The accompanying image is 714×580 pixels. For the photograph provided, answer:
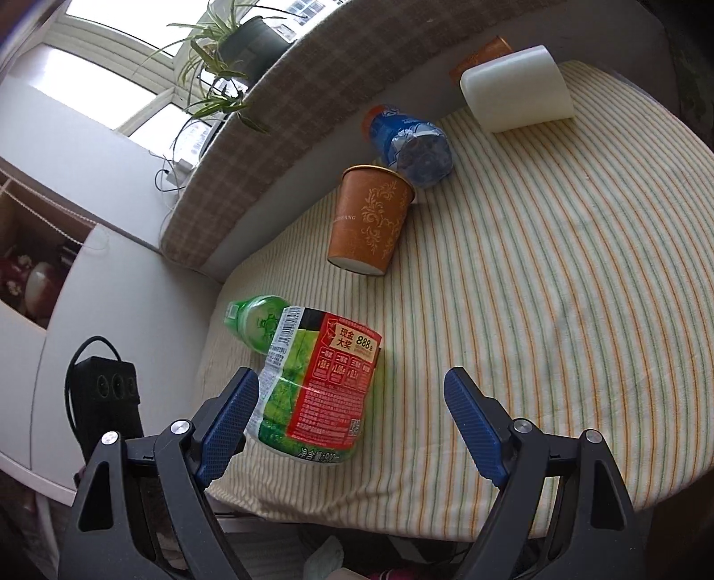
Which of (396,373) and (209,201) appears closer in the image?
(396,373)

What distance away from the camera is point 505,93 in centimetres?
15.6

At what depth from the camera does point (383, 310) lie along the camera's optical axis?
23.1 centimetres

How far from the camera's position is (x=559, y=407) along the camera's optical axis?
0.361 ft

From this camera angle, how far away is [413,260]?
0.754ft

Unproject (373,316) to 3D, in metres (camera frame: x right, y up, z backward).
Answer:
(0.019, -0.017, -0.237)

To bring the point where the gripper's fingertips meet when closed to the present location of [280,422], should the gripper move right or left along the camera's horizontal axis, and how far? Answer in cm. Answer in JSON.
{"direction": "left", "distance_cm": 4.2}

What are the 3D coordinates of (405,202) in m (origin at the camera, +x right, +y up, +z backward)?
(0.047, 0.083, -0.230)

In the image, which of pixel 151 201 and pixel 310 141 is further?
pixel 151 201

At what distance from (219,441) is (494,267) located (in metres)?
0.19

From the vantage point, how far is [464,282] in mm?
186

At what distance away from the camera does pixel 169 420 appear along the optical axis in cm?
45.2

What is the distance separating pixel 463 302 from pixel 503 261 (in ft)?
0.14

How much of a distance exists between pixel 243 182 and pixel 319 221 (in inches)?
6.86

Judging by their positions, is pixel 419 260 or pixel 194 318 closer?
pixel 419 260

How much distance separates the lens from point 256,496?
0.807ft

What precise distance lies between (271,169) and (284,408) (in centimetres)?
38.5

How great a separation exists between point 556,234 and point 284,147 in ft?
1.24

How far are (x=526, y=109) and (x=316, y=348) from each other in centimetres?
25.6

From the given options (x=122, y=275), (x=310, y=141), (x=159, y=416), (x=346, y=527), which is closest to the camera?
(x=346, y=527)

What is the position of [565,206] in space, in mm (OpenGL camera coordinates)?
(151, 64, -144)

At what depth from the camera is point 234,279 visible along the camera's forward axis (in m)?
0.55

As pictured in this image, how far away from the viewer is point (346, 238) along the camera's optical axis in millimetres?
218

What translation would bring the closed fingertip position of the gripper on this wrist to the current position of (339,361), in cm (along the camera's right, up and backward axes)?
(-0.8, -0.2, -2.8)

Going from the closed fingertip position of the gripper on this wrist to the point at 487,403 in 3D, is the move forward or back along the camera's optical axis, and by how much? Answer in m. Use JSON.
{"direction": "back", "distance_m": 0.048}

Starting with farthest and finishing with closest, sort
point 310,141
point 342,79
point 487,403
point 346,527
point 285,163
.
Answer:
1. point 285,163
2. point 310,141
3. point 342,79
4. point 346,527
5. point 487,403

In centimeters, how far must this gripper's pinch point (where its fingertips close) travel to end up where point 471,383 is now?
5.7
